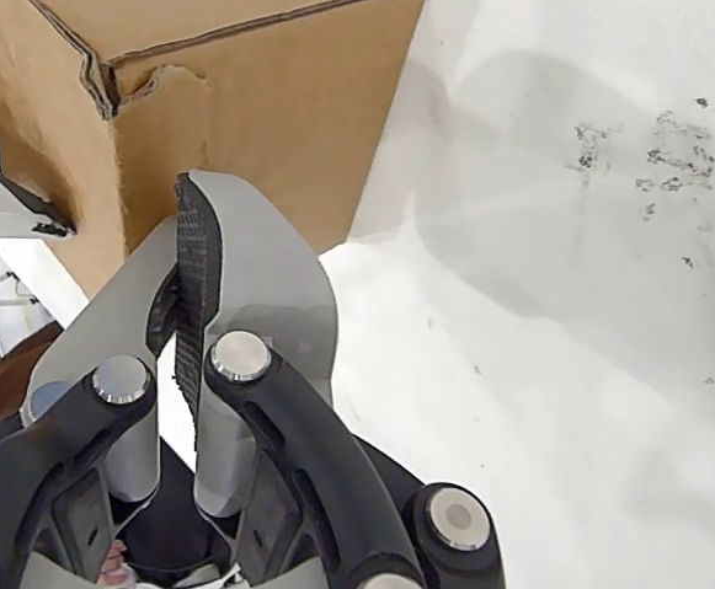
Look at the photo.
Seen from the camera, which is farther off, the surface at 531,241 or the surface at 206,79?
=> That would be the surface at 531,241.
Seen from the camera, which is farther off, the surface at 385,319 or the surface at 511,6?
=> That would be the surface at 385,319.
Seen from the camera, which is farther off, the surface at 163,546 or the carton @ 207,70?
=> That would be the surface at 163,546.
Seen from the camera, which is farther off, the surface at 521,78 or the surface at 427,241?
=> That would be the surface at 427,241.
Please compute the straight-line distance between the carton @ 207,70 and the surface at 385,319.
=> They're about 11.0 cm apart.
What distance is there between the surface at 163,546 and the surface at 206,79?
=> They're about 111.0 cm apart.
Can you measure the surface at 521,78 to the surface at 427,241?
=> Somewhere around 5.3 cm.
How far is the surface at 511,6 located from the surface at 531,241?
=> Somewhere around 5.3 cm.
